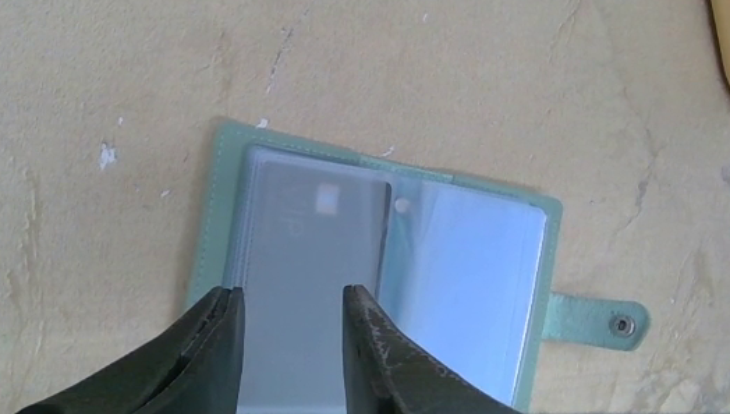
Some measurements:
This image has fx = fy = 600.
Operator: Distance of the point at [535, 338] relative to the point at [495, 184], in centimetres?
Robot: 7.1 centimetres.
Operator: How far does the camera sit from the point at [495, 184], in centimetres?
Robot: 26.6 centimetres.
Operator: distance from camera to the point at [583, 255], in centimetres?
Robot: 29.7 centimetres.
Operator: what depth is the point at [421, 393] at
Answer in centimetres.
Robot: 8.2 centimetres.
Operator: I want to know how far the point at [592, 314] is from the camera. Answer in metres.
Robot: 0.283 metres.
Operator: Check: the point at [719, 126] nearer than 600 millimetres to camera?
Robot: Yes.
